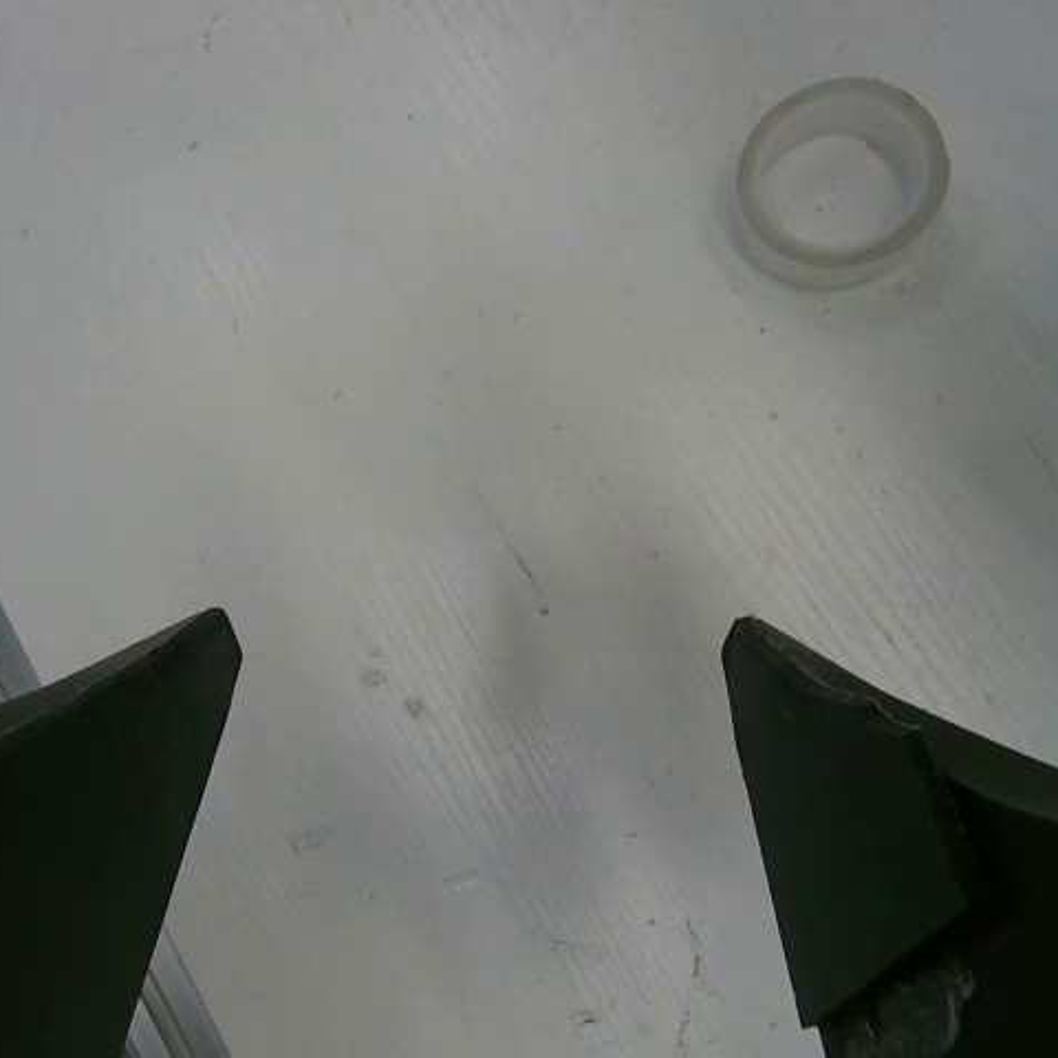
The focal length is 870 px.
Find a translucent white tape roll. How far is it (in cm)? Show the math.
Pixel: (858, 109)
Edge pixels: (737, 182), (946, 182)
Size in the image = 946 − 737 = 209 px
True size ≈ 5.1 cm
Distance from the camera = focal length × true size / size in the image = 870 × 5.1 / 209 = 21.2 cm
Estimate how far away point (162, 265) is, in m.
0.273
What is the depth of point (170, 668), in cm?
12.3
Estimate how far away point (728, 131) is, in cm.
24.0
